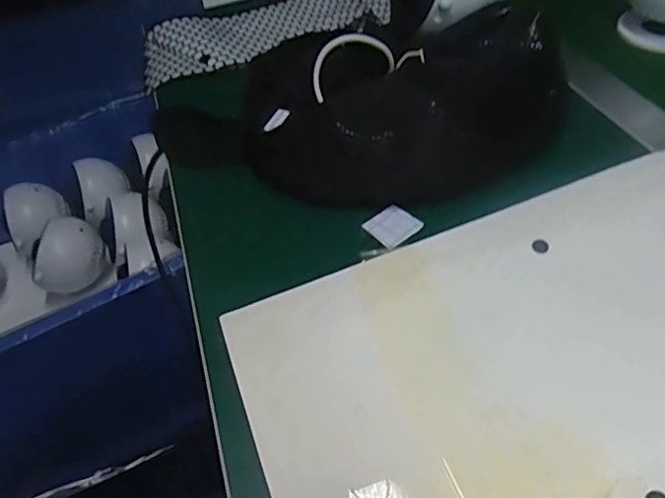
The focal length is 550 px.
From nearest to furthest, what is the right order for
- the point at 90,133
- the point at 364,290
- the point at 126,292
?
the point at 364,290 < the point at 126,292 < the point at 90,133

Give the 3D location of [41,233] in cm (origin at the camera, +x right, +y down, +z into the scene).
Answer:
(-43.0, -2.2, 83.1)

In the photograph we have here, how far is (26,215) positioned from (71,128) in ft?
0.49

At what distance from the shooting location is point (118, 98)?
2.947 feet

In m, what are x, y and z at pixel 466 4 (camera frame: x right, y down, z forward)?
(0.109, -0.199, 0.444)

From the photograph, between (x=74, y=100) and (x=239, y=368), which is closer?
(x=239, y=368)

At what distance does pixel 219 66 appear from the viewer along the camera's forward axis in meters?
0.55

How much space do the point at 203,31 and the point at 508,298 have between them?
42.1cm

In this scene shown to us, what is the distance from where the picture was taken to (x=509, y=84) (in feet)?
1.37

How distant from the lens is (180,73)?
561mm

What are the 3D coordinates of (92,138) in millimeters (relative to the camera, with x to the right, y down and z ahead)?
(-384, -177, 894)

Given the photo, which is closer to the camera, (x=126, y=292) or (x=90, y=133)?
(x=126, y=292)

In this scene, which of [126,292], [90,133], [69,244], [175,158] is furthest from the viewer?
[90,133]

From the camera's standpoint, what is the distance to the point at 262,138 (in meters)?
0.43

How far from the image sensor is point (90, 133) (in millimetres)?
879

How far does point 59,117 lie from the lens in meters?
0.84

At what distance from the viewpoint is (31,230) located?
2.769 ft

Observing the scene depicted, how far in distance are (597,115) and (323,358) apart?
0.928 ft

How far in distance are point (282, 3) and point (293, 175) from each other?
29.6 cm

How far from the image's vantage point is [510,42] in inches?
16.40

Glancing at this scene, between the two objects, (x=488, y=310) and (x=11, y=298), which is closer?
(x=488, y=310)

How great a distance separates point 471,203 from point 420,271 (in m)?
0.06

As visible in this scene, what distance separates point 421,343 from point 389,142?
158 mm
